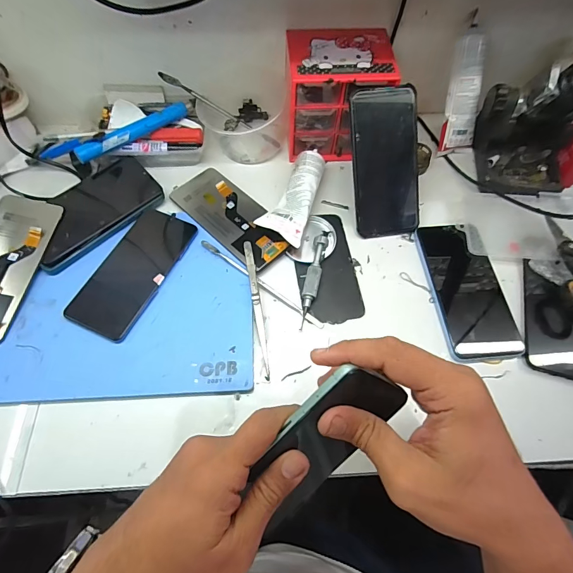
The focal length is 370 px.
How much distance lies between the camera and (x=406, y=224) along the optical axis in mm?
451

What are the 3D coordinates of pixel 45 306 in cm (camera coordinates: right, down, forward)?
(-25.2, 2.1, 38.4)

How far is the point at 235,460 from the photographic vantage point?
213 mm

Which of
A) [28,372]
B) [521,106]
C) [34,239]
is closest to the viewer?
[28,372]

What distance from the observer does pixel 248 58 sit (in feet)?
1.619

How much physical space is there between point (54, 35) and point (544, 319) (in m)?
0.674

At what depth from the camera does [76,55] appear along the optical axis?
0.464 m

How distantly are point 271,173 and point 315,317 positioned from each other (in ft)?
0.721

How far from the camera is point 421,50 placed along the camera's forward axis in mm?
478

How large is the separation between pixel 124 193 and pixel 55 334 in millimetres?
227

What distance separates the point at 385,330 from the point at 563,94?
32.4 centimetres

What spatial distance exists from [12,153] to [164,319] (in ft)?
1.086

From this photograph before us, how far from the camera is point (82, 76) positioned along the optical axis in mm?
479

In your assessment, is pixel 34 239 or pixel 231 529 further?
pixel 34 239

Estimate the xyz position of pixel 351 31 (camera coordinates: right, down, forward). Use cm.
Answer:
(8.1, -31.7, 45.7)

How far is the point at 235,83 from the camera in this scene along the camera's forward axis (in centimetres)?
50.9

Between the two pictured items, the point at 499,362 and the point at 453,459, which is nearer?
the point at 453,459

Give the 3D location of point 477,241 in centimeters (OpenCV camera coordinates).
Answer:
(22.8, -5.3, 44.0)

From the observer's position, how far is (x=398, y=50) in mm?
475

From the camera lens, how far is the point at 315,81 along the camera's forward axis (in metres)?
0.414

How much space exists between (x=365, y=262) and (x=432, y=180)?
0.169 m

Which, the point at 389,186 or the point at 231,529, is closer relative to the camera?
the point at 231,529

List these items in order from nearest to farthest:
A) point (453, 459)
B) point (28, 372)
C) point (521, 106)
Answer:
1. point (453, 459)
2. point (28, 372)
3. point (521, 106)
